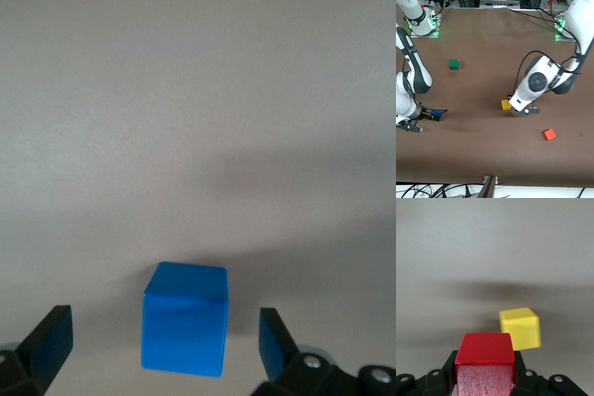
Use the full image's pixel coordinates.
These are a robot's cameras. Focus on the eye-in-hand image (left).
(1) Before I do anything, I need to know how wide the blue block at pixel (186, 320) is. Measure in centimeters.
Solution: 4.9 cm or so.
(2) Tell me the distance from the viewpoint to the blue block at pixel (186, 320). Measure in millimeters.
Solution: Close to 181 mm.
